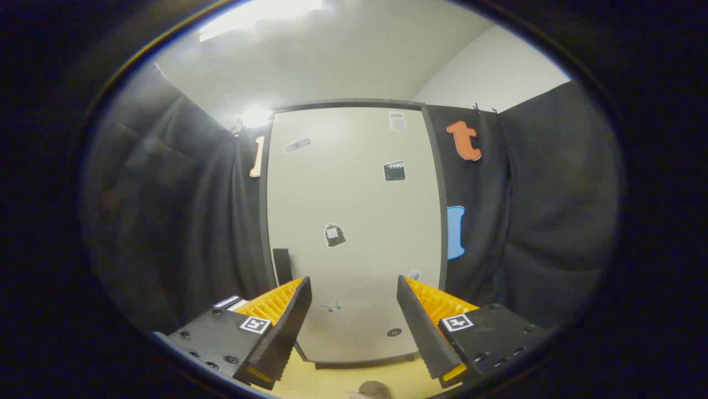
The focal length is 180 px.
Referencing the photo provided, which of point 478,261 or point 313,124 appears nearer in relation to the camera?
point 313,124

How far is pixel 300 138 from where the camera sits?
1.107 feet

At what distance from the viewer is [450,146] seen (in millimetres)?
760

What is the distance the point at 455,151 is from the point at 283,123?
768mm

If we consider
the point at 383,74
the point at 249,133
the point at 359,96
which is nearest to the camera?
the point at 249,133

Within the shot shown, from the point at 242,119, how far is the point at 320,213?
2.86m

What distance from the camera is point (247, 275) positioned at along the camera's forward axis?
0.84 meters

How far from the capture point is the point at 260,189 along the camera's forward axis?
32.6 cm

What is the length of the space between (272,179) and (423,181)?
0.981 feet

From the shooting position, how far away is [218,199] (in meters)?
0.83

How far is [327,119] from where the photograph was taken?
34.2 cm

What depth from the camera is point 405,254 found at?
0.33 meters

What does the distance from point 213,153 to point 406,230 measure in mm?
1162

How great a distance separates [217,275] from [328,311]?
85.3cm

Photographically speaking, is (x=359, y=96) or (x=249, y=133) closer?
(x=249, y=133)

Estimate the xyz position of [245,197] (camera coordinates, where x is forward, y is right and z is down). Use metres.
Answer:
(0.908, -0.660, -0.065)

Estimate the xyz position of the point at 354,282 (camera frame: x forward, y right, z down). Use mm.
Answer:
(317, -7, 164)

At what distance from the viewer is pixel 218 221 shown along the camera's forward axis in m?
0.81

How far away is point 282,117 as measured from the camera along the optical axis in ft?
1.12

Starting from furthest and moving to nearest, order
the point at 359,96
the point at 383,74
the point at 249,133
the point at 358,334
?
the point at 359,96 > the point at 383,74 > the point at 249,133 > the point at 358,334

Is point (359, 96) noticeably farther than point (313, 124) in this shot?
Yes

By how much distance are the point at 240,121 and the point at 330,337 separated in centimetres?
304.0

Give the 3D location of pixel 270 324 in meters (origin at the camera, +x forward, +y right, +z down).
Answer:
(0.065, -0.045, 0.069)
